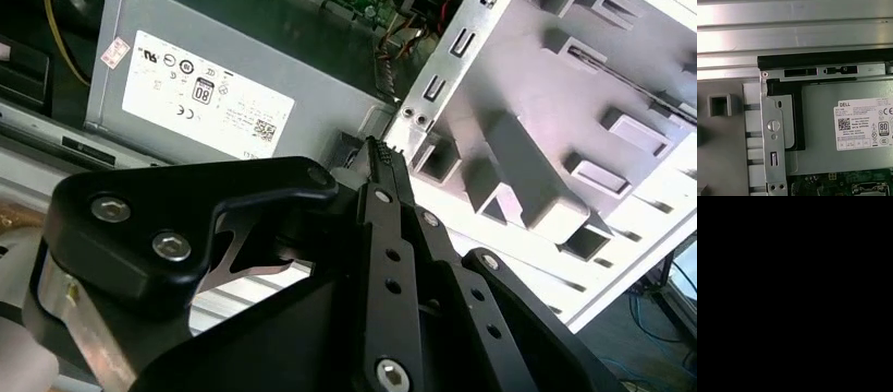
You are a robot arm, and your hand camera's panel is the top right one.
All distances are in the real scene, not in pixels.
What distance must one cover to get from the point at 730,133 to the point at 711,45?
132 mm

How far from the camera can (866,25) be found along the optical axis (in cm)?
38.7

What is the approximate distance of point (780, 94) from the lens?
0.694 ft

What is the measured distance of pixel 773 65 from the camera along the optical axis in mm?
211

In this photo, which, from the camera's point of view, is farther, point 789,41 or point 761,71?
point 789,41

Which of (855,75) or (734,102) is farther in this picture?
(734,102)

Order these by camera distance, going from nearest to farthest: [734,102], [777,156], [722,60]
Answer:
[777,156] → [734,102] → [722,60]

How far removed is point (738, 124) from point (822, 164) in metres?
0.182

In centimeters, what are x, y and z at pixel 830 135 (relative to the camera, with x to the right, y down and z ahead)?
(3.0, 3.2, 22.5)

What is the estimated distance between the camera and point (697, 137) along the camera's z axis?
14.03 inches

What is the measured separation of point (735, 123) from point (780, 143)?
17.8cm

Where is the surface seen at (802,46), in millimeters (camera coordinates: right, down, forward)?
(11, -75, 382)

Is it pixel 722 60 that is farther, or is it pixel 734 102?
pixel 722 60

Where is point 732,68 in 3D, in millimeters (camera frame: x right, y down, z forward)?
(-92, -43, 377)

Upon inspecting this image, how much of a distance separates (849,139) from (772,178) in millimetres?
73

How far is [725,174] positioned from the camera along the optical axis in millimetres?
371

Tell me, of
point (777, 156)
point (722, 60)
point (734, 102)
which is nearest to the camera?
point (777, 156)

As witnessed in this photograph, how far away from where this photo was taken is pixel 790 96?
212mm

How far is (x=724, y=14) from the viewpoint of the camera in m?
0.377

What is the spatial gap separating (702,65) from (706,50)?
0.072 ft

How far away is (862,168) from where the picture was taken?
226 millimetres

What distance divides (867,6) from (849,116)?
0.230 m

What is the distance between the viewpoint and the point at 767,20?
380 mm
